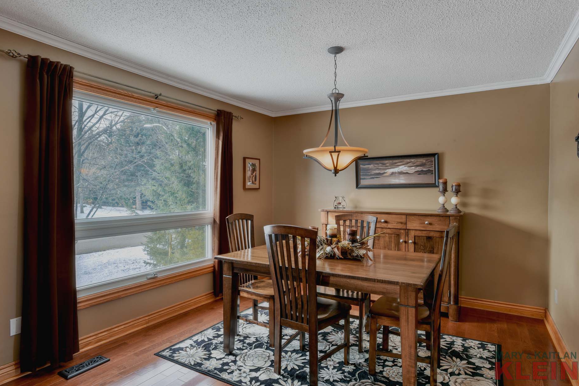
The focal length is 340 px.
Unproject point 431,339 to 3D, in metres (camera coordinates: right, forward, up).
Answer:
(0.92, 2.23, -0.95)

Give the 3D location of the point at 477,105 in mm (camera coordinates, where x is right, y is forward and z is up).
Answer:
(2113, 3847, 988)

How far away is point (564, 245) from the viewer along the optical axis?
2788mm

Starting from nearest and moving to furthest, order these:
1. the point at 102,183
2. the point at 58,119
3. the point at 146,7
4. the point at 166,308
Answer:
1. the point at 146,7
2. the point at 58,119
3. the point at 102,183
4. the point at 166,308

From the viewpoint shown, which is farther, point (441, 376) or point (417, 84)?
point (417, 84)

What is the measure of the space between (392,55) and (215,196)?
2465 millimetres

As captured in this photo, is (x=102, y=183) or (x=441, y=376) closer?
(x=441, y=376)

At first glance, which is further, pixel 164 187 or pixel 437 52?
pixel 164 187

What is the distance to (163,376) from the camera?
244 cm

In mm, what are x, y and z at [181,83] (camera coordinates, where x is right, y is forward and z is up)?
(-1157, 3692, 1176)

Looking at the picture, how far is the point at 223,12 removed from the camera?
7.32 ft

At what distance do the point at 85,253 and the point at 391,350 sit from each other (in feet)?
8.76

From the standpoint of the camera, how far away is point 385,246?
3.87 meters

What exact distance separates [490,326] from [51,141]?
13.6ft

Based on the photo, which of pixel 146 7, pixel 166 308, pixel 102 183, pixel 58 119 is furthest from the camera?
pixel 166 308

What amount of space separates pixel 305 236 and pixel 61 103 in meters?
2.08

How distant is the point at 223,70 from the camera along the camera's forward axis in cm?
335

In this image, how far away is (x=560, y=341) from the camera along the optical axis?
110 inches

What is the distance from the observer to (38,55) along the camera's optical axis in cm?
251

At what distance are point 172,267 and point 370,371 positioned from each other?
2.26 meters

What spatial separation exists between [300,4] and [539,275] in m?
3.57

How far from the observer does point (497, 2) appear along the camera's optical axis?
2094mm

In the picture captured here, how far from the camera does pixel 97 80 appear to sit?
9.68ft
